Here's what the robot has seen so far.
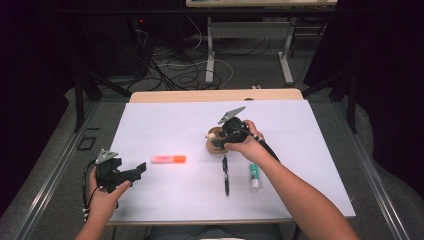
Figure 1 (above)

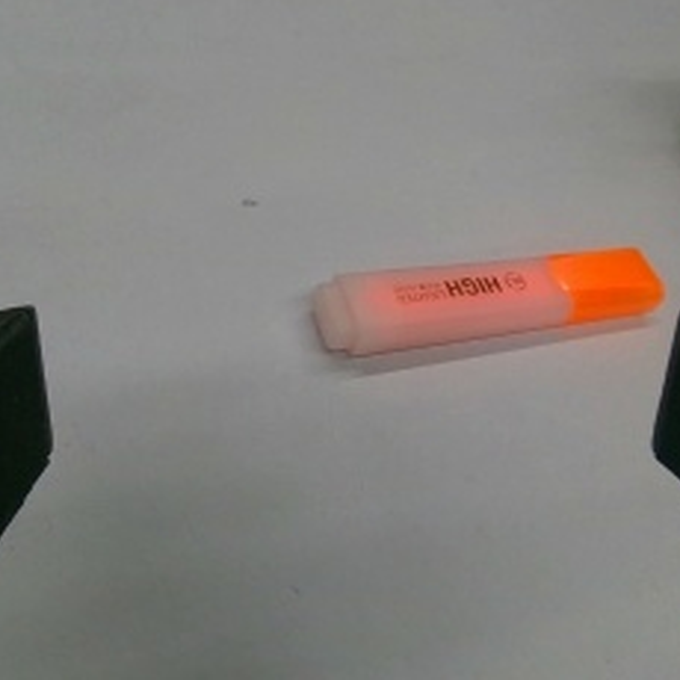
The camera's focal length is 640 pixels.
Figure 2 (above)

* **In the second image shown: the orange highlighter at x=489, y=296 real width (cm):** 2.3
